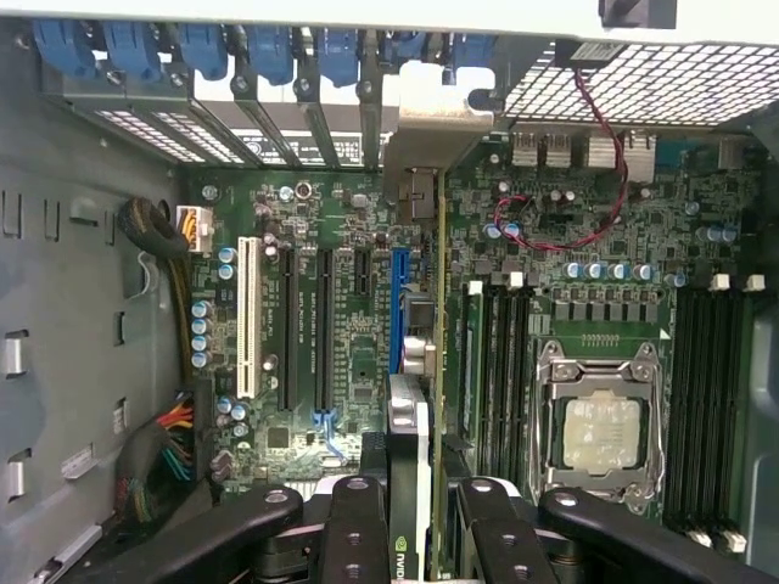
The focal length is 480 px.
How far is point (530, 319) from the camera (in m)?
0.270
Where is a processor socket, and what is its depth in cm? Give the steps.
Pixel: (603, 432)
Edges: (530, 424), (660, 428)
Size in pixels = √((660 - 530)² + (428 - 424)²) = 130 px
Real size ≈ 7.6 cm
Depth = focal length × real size / size in pixels = 480 × 7.6 / 130 = 28.1 cm
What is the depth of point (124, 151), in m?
0.205
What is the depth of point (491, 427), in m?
0.273
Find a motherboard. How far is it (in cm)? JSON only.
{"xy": [353, 329], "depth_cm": 26.9}
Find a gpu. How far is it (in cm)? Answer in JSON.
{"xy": [409, 425], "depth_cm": 12.8}
